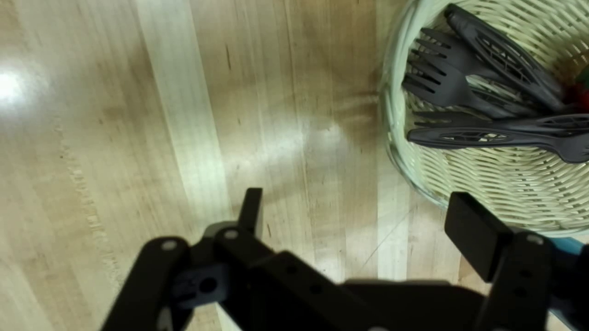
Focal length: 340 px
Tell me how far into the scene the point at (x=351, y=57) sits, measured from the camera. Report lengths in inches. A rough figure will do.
8 inches
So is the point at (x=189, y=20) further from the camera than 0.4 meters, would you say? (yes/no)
no
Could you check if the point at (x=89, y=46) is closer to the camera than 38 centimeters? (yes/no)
yes
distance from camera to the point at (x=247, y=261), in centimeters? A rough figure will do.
10 centimeters
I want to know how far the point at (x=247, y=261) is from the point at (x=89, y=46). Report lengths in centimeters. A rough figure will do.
15 centimeters
